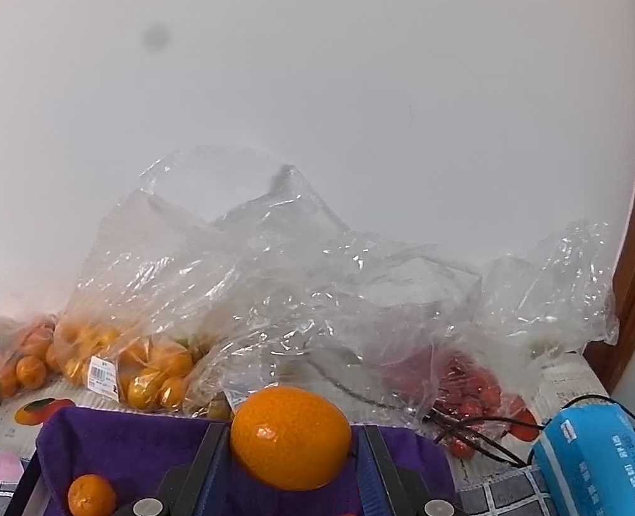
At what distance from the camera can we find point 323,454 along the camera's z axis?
9.8 cm

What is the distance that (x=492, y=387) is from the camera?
32.7 centimetres

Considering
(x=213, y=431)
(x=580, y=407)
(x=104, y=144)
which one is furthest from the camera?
(x=104, y=144)

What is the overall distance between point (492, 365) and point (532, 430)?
0.078 m

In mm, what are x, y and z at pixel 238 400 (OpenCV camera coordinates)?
(-68, 122, 317)

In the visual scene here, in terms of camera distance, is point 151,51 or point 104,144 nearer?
point 151,51

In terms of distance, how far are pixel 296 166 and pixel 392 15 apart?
0.180 metres

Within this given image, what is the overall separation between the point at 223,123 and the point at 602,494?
1.451 ft

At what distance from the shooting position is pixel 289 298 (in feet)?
0.979

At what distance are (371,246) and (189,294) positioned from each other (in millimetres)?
176

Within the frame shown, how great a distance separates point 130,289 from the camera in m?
0.344

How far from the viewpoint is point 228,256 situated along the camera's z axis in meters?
0.347

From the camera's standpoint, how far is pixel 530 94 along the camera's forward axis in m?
0.338

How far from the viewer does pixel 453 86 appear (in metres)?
0.339

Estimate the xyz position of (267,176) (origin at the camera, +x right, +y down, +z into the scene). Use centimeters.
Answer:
(-4.8, -8.0, 37.4)

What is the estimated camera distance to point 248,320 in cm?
32.1

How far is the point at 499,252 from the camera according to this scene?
0.411 metres

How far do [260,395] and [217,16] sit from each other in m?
0.341

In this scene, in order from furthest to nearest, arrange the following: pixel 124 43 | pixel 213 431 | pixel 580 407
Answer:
1. pixel 124 43
2. pixel 580 407
3. pixel 213 431

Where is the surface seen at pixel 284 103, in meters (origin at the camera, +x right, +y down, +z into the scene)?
(-0.028, -0.147, 0.345)

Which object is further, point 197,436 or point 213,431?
point 197,436

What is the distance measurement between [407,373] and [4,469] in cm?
39.4

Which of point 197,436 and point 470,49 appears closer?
point 197,436
